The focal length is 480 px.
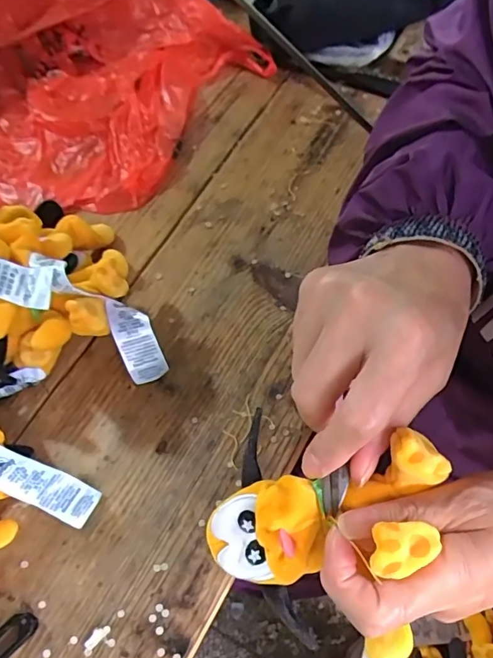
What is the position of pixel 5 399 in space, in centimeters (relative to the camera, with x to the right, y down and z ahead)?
(-19.8, 6.4, 41.8)

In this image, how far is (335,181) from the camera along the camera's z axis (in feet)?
1.705

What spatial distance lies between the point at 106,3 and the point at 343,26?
280 mm

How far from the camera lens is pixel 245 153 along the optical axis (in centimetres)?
55.8

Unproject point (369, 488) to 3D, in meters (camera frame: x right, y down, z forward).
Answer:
(0.061, 0.079, 0.222)

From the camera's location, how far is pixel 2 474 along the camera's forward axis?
0.330 meters

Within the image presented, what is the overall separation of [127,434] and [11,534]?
0.108 metres

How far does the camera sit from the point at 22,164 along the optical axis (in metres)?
0.569

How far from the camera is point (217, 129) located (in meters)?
0.584

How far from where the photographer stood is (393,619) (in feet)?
0.573

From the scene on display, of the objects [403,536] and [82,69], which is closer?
[403,536]

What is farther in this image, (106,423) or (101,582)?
(106,423)

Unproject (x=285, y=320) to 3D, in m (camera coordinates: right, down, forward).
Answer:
(0.038, -0.002, 0.440)

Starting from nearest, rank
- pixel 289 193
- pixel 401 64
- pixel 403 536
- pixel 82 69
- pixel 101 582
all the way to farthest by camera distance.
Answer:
pixel 403 536
pixel 101 582
pixel 289 193
pixel 401 64
pixel 82 69

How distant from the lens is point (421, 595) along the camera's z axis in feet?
0.586

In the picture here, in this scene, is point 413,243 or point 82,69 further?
point 82,69

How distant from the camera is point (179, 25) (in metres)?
0.639

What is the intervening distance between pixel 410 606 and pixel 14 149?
1.945 ft

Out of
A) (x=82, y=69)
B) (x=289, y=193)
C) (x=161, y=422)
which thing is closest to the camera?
(x=161, y=422)

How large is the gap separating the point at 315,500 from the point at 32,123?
0.545 metres

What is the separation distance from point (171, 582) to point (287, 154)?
43.2cm

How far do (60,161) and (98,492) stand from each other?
0.368m

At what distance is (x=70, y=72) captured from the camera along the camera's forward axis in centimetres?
64.6
